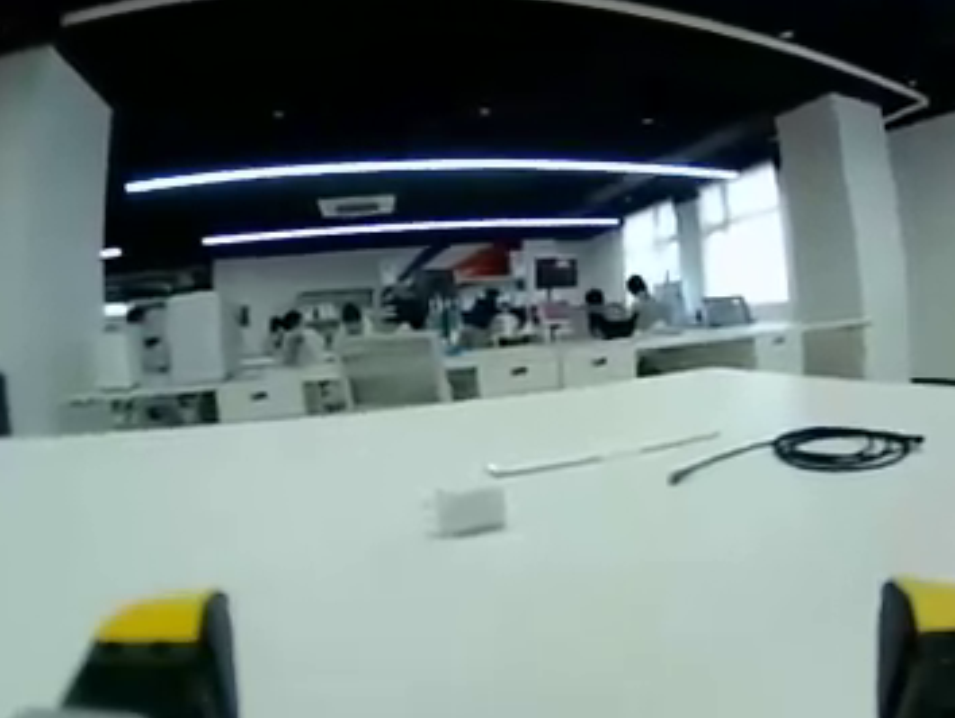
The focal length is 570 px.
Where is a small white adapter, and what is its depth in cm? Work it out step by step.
Pixel: (465, 506)
Opposite edges: (435, 514), (505, 508)
Span in the image = √((505 − 435)² + (514 − 508)²) = 70 px
True span ≈ 5.5 cm
Distance from the camera = focal length × true span ÷ span in the image = 570 × 5.5 ÷ 70 = 44.8 cm
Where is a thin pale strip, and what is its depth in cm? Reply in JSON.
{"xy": [600, 457], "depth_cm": 63.3}
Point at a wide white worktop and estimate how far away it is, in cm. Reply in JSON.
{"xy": [567, 686], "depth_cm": 21.6}
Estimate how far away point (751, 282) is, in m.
5.912
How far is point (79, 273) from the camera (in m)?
2.454
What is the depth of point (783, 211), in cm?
551.5
